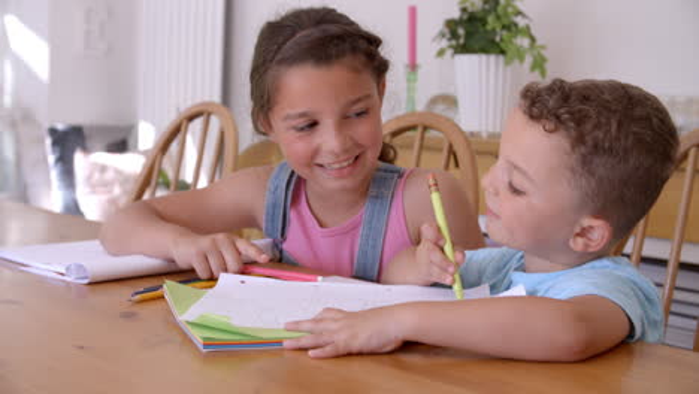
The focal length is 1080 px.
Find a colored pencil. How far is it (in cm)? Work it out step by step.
Position in the image: (444, 232)
Edge pixels: (430, 173), (460, 299)
Size in pixels = sqrt((460 - 430)^2 + (299 - 173)^2) = 130 px
Physical size ≈ 14.9 cm
Depth = focal length * physical size / size in pixels = 1080 * 14.9 / 130 = 123.8 cm
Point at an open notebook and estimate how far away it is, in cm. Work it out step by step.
Position in the image: (284, 303)
Edge pixels: (176, 315), (523, 288)
Size in pixels = sqrt((523 - 176)^2 + (315 - 288)^2) = 348 px
Physical size ≈ 39.6 cm
Depth = focal length * physical size / size in pixels = 1080 * 39.6 / 348 = 122.9 cm
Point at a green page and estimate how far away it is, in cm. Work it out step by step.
Position in the image: (217, 321)
Edge pixels: (165, 291), (303, 335)
Size in pixels = sqrt((303 - 165)^2 + (335 - 291)^2) = 145 px
Physical size ≈ 15.3 cm
Depth = focal length * physical size / size in pixels = 1080 * 15.3 / 145 = 114.0 cm
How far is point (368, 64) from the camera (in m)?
1.637
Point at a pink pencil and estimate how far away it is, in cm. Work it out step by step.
Position in the image: (281, 273)
Edge pixels: (242, 269), (321, 279)
Size in pixels = sqrt((321 - 242)^2 + (279 - 269)^2) = 80 px
Physical size ≈ 10.4 cm
Depth = focal length * physical size / size in pixels = 1080 * 10.4 / 80 = 140.4 cm
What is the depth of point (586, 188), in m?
1.249
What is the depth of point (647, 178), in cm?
125.5
